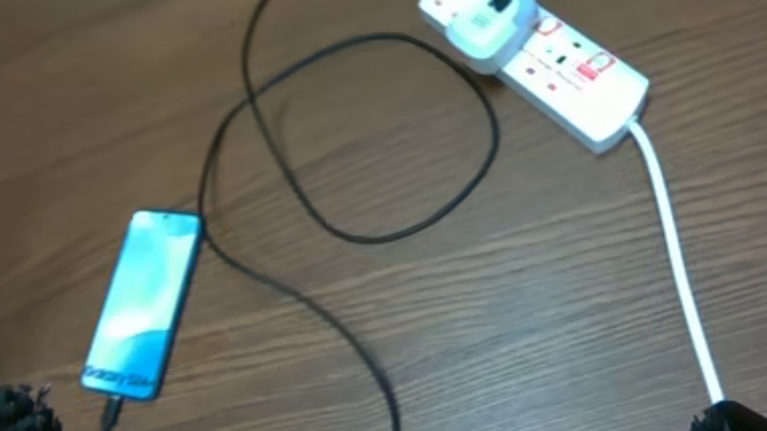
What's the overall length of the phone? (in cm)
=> 15.6 centimetres
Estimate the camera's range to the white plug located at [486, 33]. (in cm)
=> 49.5 centimetres
